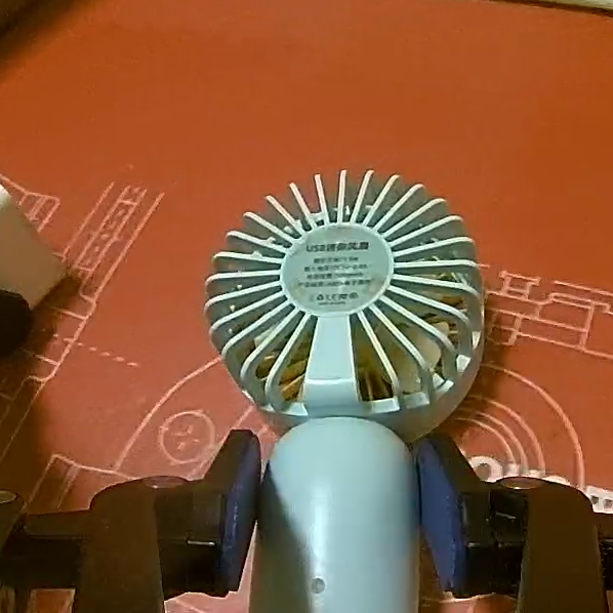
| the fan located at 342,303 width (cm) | 5.6 |
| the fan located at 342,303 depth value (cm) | 14.5 |
